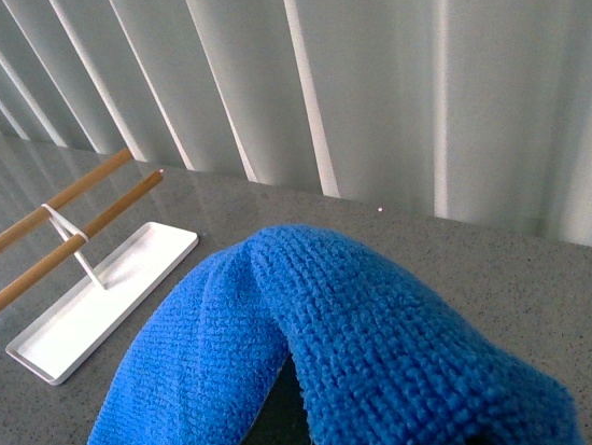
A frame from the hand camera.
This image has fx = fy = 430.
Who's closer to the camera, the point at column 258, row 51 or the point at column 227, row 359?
The point at column 227, row 359.
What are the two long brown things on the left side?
They look like wooden rods, held by a white support.
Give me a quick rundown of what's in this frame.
A bunched blue cloth fills the foreground on a dark speckled surface, with a white tray-like base and two wooden rods at the left and a pale ribbed panel behind.
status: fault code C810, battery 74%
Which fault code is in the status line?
The fault code is C810.
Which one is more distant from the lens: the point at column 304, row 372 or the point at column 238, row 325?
The point at column 238, row 325.
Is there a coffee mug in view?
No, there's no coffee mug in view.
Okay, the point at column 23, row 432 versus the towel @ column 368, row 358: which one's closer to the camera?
The towel @ column 368, row 358.
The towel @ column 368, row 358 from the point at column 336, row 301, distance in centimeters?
Roughly 1.2 centimeters.
